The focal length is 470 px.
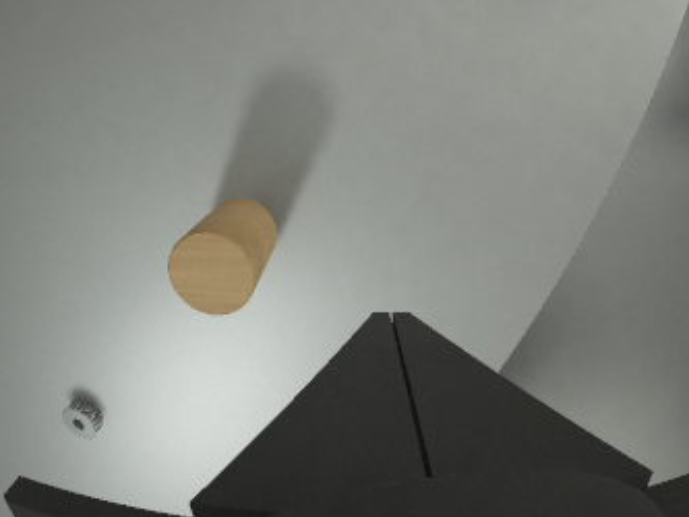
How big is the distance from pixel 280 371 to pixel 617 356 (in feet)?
4.453

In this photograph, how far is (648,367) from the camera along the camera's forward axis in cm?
129.2

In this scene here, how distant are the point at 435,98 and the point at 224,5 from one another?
109 millimetres

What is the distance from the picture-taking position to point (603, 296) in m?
1.201

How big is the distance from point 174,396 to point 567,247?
0.238m

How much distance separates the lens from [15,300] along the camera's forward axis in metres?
0.250

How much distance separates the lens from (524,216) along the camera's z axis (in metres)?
0.224

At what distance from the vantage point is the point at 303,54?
0.655 ft

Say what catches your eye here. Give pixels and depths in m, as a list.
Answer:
- cylinder [224, 257]: 0.176 m
- gear [83, 418]: 0.263 m

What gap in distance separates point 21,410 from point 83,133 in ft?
0.713

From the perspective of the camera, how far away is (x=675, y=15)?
0.185 meters

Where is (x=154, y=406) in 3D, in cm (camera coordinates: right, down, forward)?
(-11.7, 9.5, 27.1)

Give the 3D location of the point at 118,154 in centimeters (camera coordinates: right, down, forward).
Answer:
(-11.5, -4.9, 21.7)

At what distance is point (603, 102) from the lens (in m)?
0.203

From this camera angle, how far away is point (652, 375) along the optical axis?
4.281 ft
